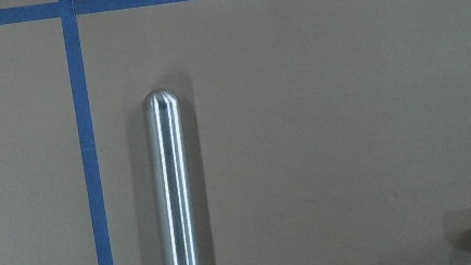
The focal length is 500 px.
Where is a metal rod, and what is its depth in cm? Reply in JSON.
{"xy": [163, 121], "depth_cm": 32.6}
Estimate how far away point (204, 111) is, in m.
0.337
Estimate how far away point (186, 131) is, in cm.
33.7
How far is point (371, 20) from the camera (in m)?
0.343
